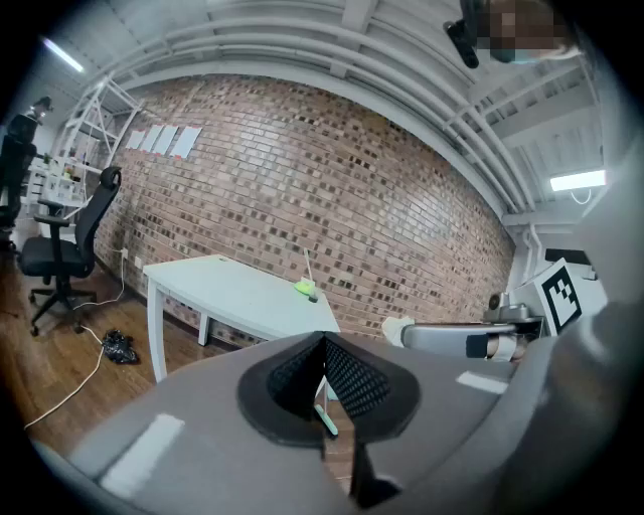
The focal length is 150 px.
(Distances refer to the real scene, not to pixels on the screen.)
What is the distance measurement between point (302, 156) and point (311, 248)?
680 millimetres

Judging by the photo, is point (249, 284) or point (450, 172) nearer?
point (249, 284)

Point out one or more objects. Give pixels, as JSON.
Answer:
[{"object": "brush", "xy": [326, 418]}]

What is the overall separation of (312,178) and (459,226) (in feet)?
4.95

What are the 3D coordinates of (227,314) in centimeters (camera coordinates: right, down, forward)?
(-29.0, 17.8, 41.1)

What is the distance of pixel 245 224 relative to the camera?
38.03 inches

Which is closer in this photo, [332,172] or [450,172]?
[332,172]

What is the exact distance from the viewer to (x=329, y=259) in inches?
41.85

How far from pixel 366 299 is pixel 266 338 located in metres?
0.88

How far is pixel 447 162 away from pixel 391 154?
0.73 metres

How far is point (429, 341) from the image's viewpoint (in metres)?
0.11

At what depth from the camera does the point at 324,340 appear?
0.10 meters

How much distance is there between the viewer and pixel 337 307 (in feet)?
3.62

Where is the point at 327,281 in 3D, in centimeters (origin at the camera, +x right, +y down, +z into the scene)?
(4.4, 17.4, 107.5)

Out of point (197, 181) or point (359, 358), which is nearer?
point (359, 358)

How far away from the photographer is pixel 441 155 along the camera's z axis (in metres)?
1.13

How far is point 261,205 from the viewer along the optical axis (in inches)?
38.14

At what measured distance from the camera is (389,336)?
134 millimetres
